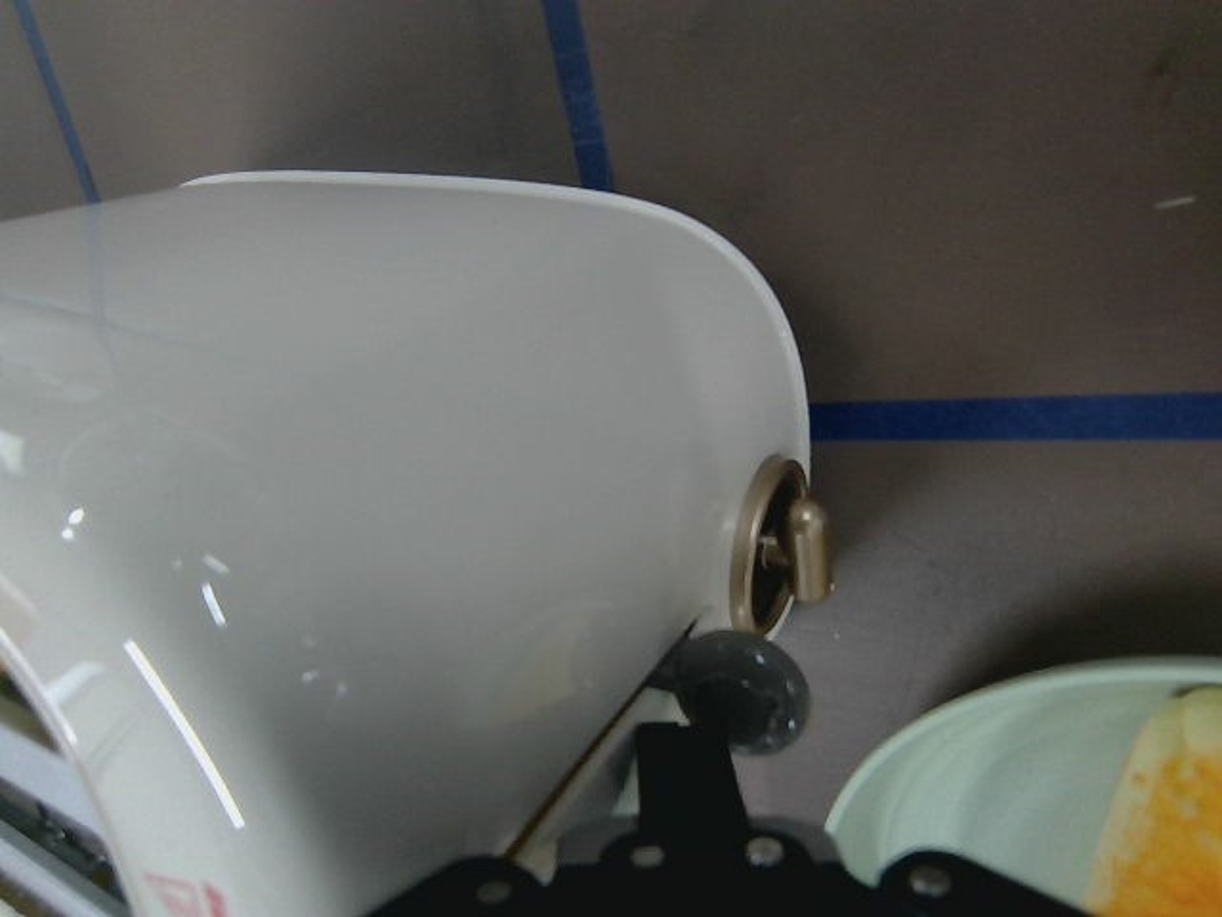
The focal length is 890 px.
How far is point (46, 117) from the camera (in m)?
0.357
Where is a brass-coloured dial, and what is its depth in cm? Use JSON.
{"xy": [787, 554], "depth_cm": 18.9}
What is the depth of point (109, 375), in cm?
11.3
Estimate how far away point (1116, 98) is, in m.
0.164
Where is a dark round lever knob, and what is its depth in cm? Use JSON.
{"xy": [741, 688], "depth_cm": 15.8}
